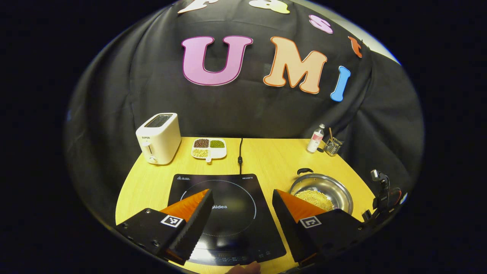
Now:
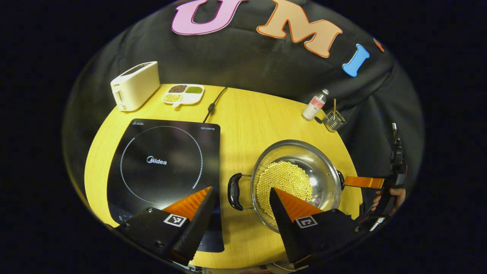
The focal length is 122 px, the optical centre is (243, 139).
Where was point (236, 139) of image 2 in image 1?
[266, 182]
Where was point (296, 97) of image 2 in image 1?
[299, 135]
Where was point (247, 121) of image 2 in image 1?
[269, 166]
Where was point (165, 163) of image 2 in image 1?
[225, 207]
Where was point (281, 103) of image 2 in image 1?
[288, 144]
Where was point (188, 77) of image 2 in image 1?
[204, 128]
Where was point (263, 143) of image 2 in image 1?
[286, 180]
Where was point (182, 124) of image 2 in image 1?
[225, 177]
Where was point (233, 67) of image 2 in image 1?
[246, 121]
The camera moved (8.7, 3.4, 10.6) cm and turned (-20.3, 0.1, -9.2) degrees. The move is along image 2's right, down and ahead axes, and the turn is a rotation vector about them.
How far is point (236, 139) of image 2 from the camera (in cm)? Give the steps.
Match in image 1: (266, 182)
Lens distortion: too large to triangulate
Depth by eye ≈ 34.4 cm
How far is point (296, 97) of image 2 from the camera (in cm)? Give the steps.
Match in image 1: (299, 135)
Lens distortion: too large to triangulate
Depth by eye ≈ 57.9 cm
